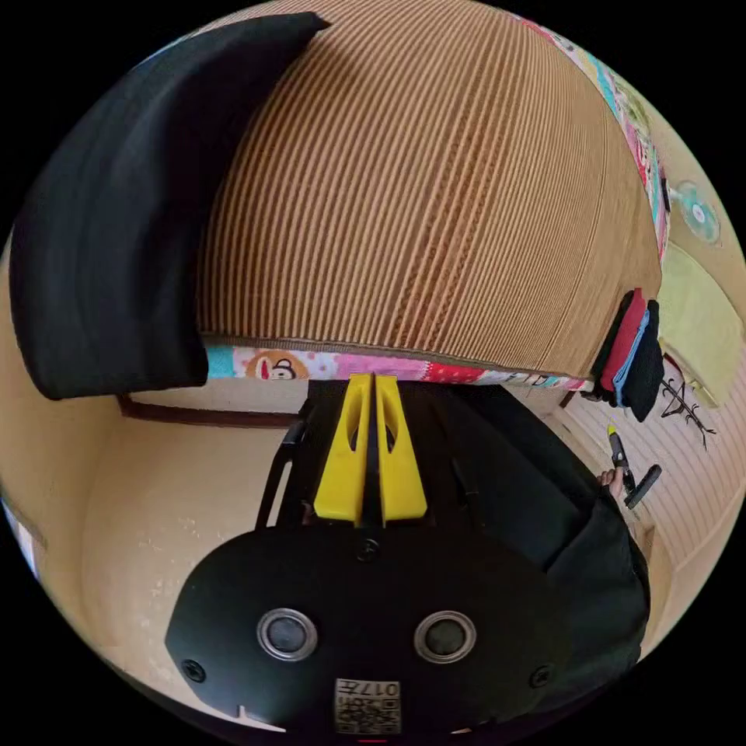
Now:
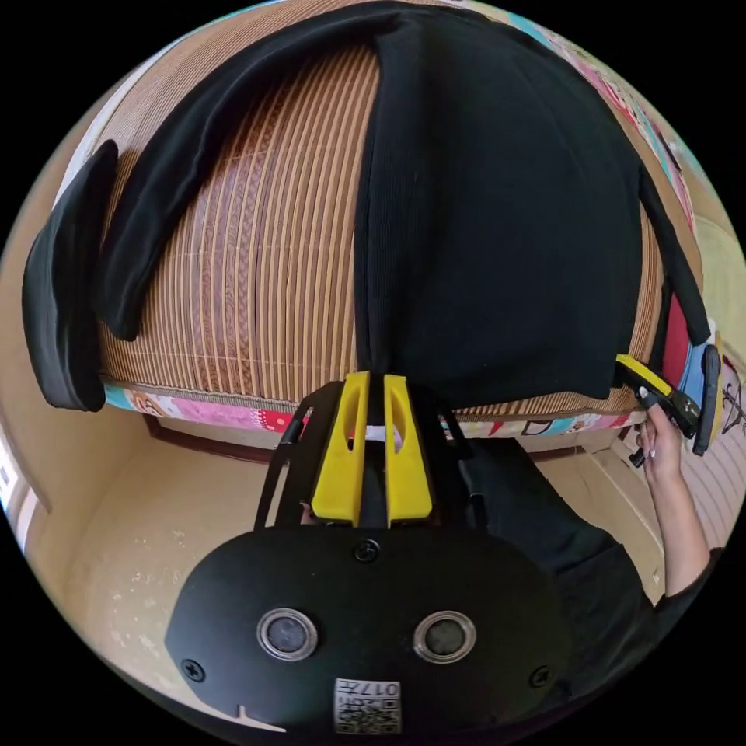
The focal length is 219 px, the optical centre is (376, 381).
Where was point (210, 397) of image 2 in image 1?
[390, 353]
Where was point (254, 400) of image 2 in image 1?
[431, 356]
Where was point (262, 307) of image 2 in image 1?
[467, 291]
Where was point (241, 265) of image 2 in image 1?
[463, 256]
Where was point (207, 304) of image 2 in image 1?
[427, 273]
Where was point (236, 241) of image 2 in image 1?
[465, 236]
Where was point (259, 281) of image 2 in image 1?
[471, 273]
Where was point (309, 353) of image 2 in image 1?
[478, 327]
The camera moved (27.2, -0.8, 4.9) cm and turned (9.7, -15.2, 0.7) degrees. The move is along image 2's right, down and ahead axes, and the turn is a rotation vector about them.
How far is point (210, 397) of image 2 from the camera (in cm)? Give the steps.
In image 1: (390, 353)
Lens distortion: too large to triangulate
Depth by eye ≈ 20.3 cm
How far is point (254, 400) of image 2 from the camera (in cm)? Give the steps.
In image 1: (431, 356)
Lens distortion: too large to triangulate
Depth by eye ≈ 20.7 cm
